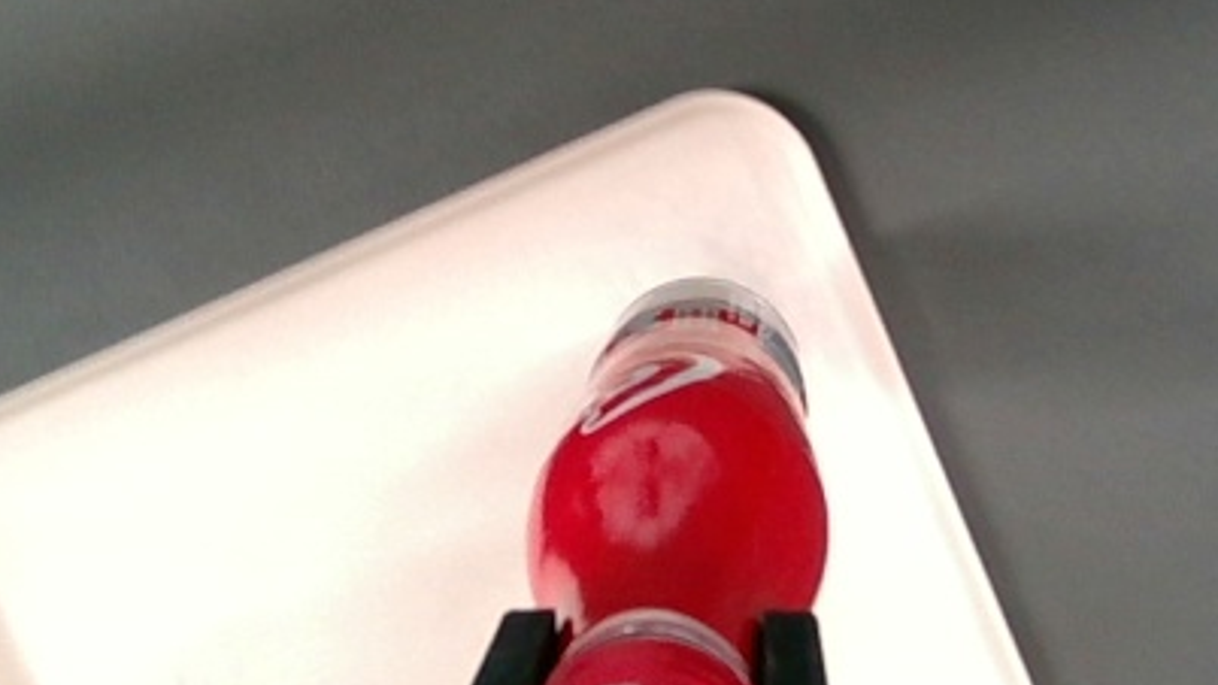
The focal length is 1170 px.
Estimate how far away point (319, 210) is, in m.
0.406
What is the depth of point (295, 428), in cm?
41.8
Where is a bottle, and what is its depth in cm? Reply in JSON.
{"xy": [680, 495], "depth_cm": 16.9}
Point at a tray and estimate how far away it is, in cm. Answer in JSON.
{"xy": [222, 547], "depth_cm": 42.9}
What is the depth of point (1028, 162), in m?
0.375
